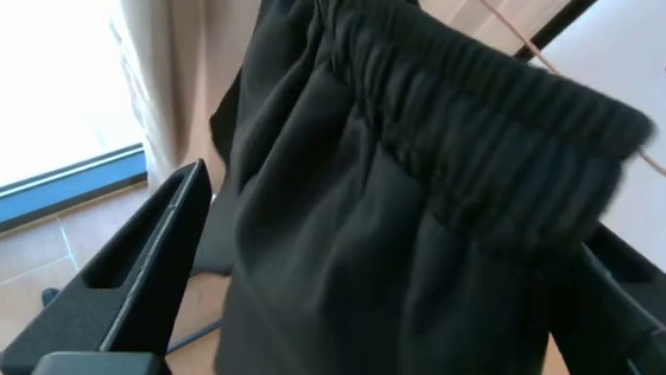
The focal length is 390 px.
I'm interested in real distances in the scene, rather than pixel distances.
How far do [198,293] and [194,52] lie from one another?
766mm

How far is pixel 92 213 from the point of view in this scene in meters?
1.130

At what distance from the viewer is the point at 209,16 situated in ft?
1.755

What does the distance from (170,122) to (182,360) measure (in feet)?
2.351

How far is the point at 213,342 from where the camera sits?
1085 millimetres

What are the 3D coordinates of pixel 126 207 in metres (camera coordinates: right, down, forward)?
(-0.631, 0.060, 1.166)

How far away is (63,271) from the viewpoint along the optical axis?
40.94 inches

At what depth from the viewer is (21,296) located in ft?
3.242

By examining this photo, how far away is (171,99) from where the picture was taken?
23.69 inches

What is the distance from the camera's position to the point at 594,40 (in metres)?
1.054

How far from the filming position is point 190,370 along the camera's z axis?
3.406 ft

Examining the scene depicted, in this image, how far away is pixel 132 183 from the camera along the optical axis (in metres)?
1.195

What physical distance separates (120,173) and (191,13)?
0.808 metres

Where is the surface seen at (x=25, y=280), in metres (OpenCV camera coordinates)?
(-0.819, 0.248, 1.006)

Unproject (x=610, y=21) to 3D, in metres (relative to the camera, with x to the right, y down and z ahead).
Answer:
(0.701, -0.419, 0.991)
